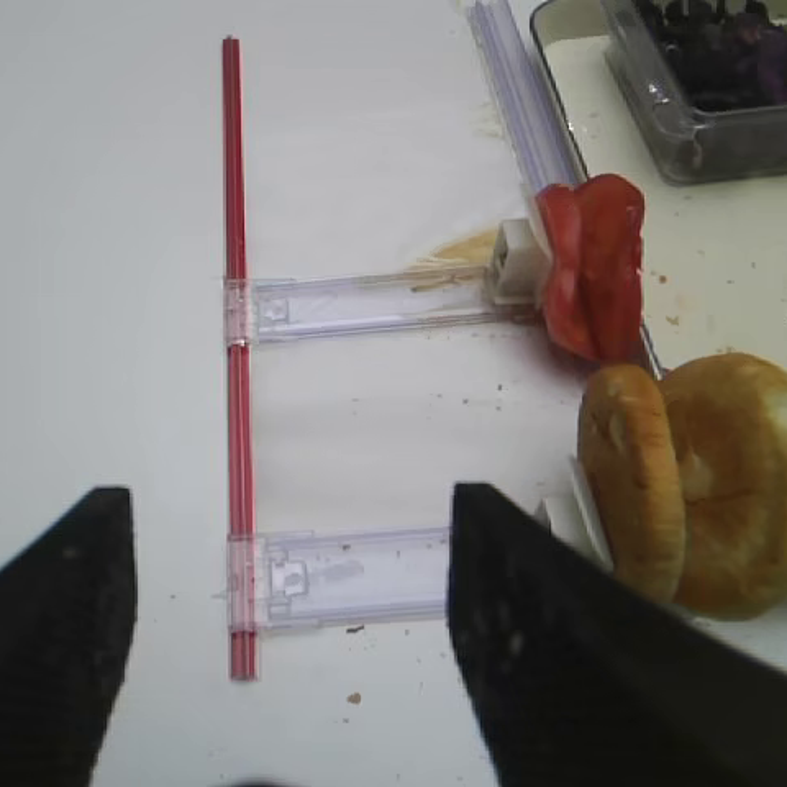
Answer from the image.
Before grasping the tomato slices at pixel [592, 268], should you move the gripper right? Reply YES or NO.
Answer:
YES
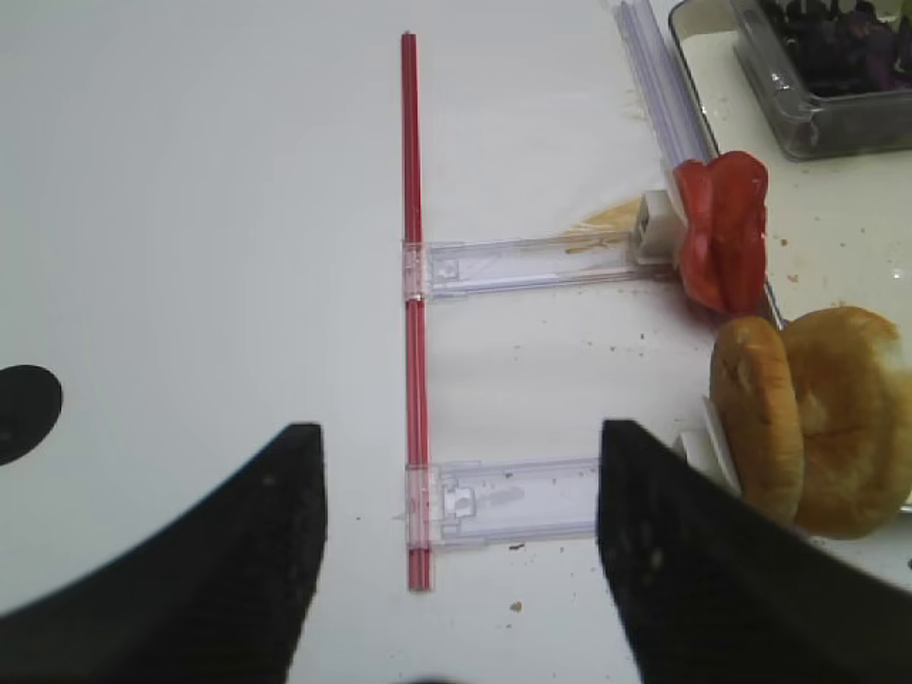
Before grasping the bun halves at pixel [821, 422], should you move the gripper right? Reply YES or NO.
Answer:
YES
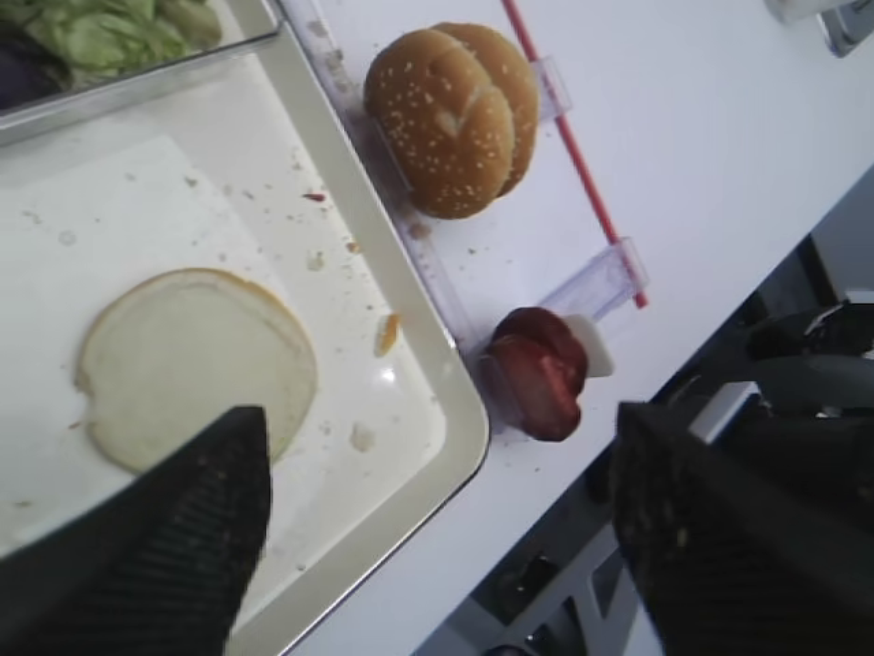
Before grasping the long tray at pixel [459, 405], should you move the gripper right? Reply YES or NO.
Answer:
YES
